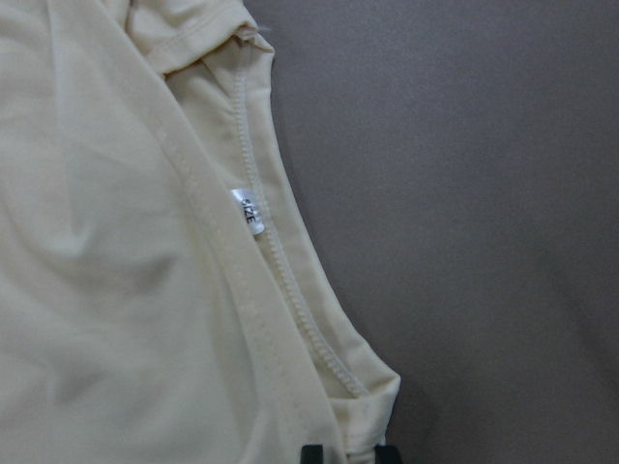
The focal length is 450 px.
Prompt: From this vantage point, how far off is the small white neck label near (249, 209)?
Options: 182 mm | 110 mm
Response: 182 mm

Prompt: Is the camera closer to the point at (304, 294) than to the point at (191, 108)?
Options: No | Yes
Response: Yes

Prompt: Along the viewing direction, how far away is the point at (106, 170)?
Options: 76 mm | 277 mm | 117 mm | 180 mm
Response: 180 mm

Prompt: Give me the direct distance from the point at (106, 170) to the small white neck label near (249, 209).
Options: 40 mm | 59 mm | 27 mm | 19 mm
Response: 59 mm

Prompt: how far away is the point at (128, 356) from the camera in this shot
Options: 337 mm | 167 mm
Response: 167 mm

